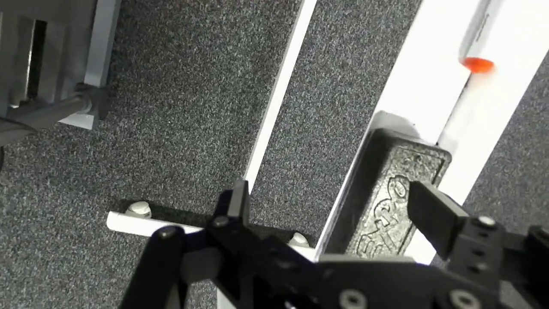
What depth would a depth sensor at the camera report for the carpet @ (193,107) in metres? 0.947m
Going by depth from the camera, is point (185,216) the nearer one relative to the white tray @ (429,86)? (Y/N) N
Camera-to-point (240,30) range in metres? 0.902m
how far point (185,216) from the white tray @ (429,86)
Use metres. 0.984m
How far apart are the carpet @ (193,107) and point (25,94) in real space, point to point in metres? 0.425m
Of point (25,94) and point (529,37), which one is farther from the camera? Point (25,94)
